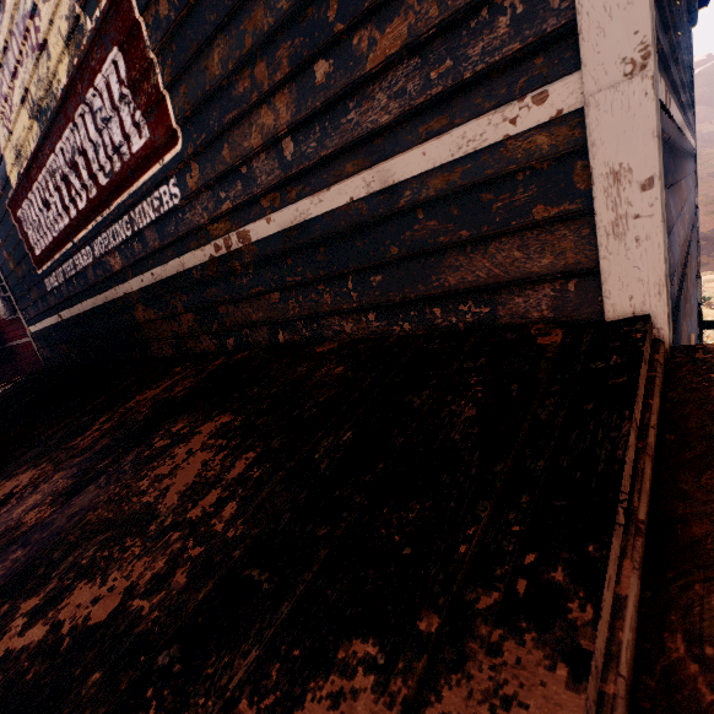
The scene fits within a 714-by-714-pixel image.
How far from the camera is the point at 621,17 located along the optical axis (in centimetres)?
118

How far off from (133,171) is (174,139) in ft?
2.49

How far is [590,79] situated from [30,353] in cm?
1707

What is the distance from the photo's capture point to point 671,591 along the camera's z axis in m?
0.80

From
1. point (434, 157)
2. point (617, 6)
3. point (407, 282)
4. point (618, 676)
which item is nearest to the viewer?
point (618, 676)

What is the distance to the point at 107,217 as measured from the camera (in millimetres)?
3850

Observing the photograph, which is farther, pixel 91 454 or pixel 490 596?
pixel 91 454

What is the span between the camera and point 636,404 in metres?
1.06

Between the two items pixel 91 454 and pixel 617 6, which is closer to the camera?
pixel 617 6

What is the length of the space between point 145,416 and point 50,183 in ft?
11.7

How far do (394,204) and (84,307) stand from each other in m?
5.05

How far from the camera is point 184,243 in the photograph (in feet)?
10.4

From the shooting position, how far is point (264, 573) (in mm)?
1054

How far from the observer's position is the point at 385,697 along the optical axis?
2.29ft

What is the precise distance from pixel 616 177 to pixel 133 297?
4.25 m

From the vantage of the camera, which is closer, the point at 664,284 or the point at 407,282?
the point at 664,284

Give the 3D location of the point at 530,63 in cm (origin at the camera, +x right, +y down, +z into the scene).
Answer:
(60, -102, 138)

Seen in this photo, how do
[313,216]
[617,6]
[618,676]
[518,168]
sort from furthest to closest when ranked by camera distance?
[313,216] > [518,168] > [617,6] > [618,676]

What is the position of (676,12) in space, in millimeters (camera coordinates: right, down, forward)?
(2472, -2662, 3107)

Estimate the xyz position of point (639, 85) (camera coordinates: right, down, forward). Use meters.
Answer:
(0.85, -0.82, 1.20)

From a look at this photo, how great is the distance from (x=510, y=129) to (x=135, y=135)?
2923 millimetres

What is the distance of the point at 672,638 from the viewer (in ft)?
2.43

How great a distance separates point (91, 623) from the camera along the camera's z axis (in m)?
1.14
